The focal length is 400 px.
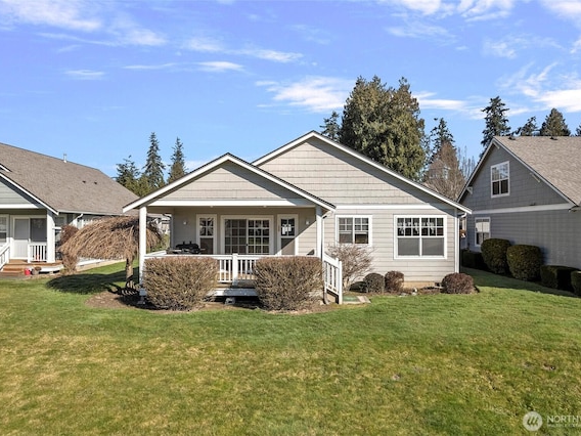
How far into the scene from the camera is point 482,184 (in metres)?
21.4

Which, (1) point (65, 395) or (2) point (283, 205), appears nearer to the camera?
(1) point (65, 395)

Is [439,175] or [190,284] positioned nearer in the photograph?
[190,284]

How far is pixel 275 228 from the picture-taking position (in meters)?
14.6

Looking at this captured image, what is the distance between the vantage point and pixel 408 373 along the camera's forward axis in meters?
6.38

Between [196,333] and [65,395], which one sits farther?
[196,333]

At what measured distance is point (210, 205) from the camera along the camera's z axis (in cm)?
1153

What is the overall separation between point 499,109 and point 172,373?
58.3 metres

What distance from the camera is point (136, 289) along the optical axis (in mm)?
12596

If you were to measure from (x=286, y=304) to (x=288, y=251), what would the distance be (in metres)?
4.61

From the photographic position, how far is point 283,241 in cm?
1464

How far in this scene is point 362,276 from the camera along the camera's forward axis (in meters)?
14.4

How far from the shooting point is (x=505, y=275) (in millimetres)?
17776

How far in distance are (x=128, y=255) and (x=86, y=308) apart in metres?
2.21

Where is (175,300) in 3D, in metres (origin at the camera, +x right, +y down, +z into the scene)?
(-2.94, 2.10, 10.12)

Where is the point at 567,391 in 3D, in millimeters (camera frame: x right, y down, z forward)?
(4105, 2573, 5898)

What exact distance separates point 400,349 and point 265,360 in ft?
8.21

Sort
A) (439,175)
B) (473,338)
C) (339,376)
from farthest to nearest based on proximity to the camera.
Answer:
(439,175), (473,338), (339,376)

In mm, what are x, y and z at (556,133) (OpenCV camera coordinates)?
(30471, -9652, 45457)

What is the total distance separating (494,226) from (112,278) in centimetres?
1802

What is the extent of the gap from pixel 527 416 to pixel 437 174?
4036 centimetres

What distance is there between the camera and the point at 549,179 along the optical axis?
15700 mm

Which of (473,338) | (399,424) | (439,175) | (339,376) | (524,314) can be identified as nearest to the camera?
(399,424)
